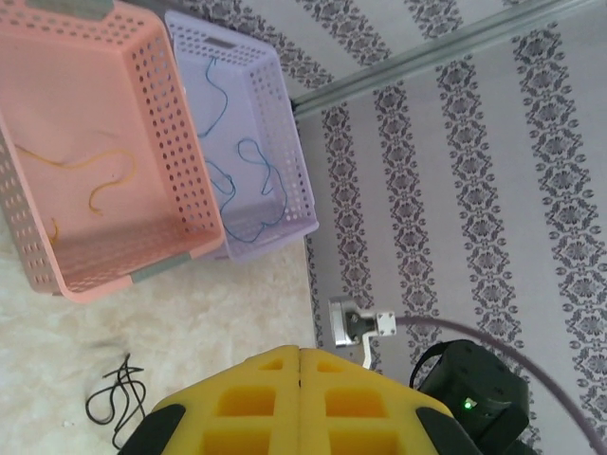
**Given point (498, 128) and point (78, 246), return the one farther from the camera.**
point (498, 128)

**Given point (568, 224) and point (234, 378), return the one farther from the camera.**
point (568, 224)

**Given point (499, 251) and point (147, 21), return the one farther from the camera.**
point (499, 251)

**please estimate depth for point (448, 168)**
about 72 centimeters

**What's the length of the vector from point (568, 224) to point (448, 168)?**
about 22 centimeters

